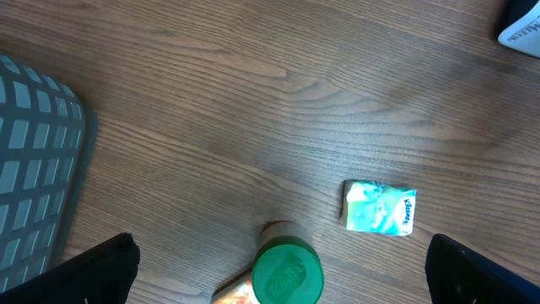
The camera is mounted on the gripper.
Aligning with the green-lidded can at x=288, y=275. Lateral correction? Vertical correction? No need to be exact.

right 2 centimetres, then down 13 centimetres

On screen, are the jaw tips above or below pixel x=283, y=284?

above

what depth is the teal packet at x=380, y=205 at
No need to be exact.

29 centimetres

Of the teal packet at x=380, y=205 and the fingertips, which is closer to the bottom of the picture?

the fingertips

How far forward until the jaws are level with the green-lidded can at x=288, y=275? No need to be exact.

10 centimetres

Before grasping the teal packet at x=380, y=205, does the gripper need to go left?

nope

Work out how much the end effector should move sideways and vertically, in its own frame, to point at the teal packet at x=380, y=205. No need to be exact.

right 12 centimetres, then down 11 centimetres

